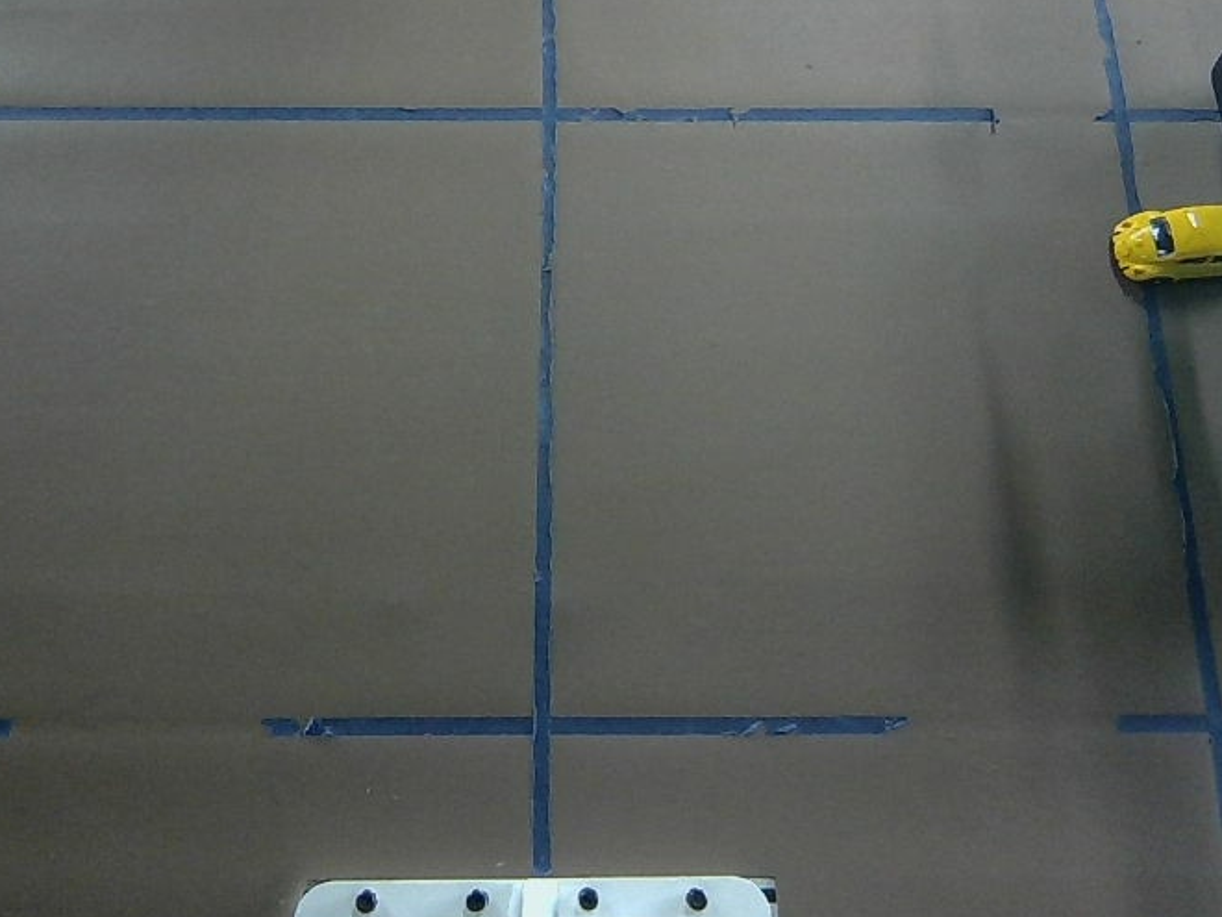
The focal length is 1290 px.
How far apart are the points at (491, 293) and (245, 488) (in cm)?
19.8
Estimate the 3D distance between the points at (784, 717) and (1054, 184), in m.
0.402
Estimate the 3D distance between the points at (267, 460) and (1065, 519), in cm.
49.7
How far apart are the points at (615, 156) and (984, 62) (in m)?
0.273
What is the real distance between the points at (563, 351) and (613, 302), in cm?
4.7
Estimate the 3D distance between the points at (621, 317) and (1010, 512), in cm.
27.1
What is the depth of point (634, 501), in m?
0.804
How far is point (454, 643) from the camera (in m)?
0.772
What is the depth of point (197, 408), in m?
0.823
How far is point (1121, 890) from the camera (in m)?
0.730
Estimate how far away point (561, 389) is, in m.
0.828
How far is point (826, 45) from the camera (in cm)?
92.0
